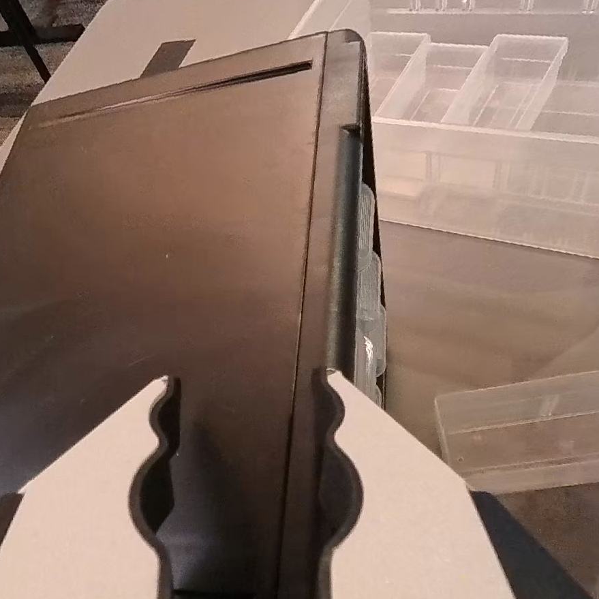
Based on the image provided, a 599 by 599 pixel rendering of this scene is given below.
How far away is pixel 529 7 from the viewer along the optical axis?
0.537m

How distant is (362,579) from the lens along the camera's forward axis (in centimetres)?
7.0

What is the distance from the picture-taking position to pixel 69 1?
266.6cm

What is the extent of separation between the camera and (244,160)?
0.727ft

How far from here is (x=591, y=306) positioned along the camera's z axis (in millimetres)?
407

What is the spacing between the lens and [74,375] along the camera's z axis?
17.2cm

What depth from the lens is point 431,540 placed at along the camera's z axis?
7.9 centimetres

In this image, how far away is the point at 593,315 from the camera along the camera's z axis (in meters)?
0.401
